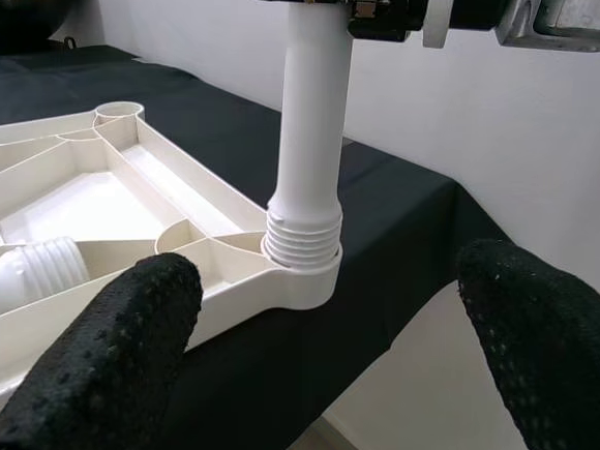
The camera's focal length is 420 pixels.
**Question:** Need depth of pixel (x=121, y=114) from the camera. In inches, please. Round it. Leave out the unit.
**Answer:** 19

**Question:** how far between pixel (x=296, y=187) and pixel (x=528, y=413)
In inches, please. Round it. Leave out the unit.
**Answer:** 7

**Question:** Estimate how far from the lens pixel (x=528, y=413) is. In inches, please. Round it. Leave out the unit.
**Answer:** 3

